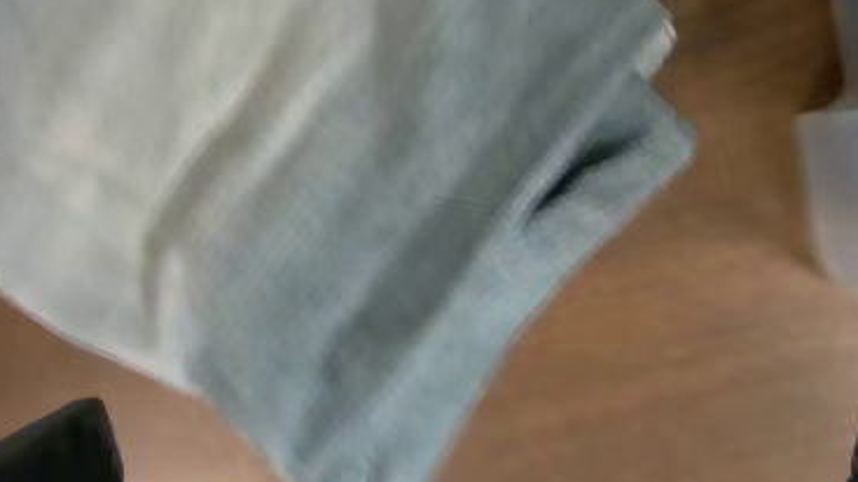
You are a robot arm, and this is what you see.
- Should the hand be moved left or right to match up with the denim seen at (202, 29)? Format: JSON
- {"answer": "left"}
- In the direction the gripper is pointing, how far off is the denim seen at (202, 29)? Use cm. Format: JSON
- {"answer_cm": 16}
